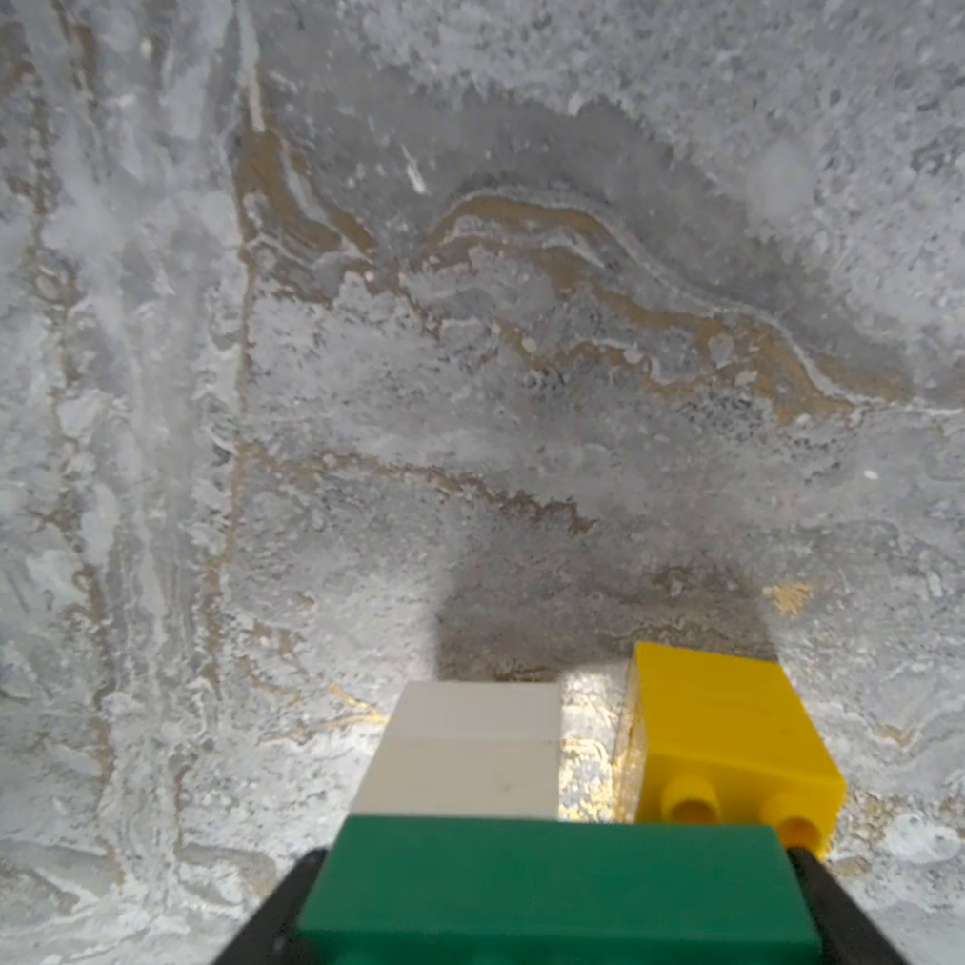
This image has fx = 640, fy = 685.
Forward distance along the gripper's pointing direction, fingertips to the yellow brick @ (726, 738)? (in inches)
0.6 in
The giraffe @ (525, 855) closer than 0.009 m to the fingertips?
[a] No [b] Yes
[a] No
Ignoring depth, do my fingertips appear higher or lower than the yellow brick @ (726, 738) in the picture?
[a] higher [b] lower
[b] lower
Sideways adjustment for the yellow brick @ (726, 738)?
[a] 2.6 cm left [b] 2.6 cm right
[b] 2.6 cm right
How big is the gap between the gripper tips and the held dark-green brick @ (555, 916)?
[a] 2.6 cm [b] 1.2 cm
[a] 2.6 cm
